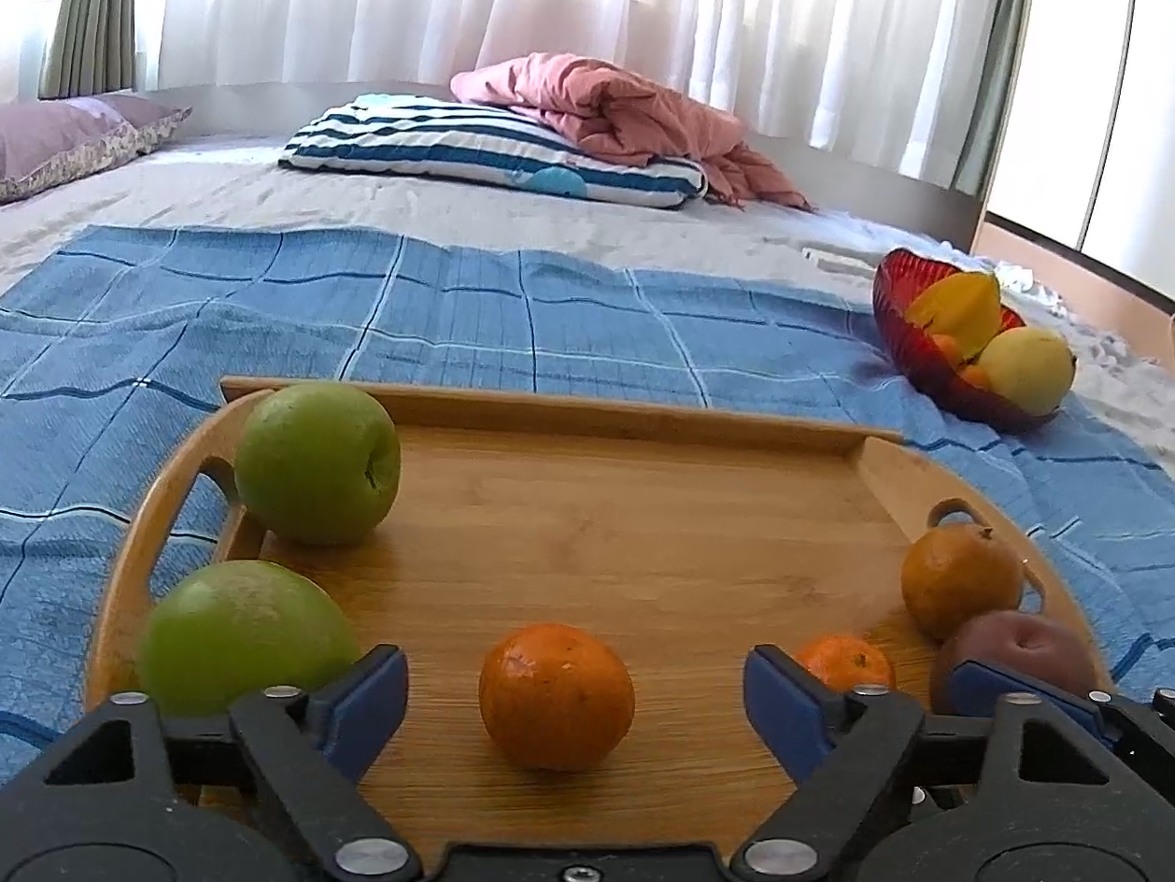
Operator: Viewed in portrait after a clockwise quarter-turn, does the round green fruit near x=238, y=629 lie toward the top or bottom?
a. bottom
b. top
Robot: b
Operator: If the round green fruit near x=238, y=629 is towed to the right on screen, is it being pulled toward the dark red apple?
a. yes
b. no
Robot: a
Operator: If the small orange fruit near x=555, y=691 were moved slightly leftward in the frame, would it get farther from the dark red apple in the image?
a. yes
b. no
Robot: a
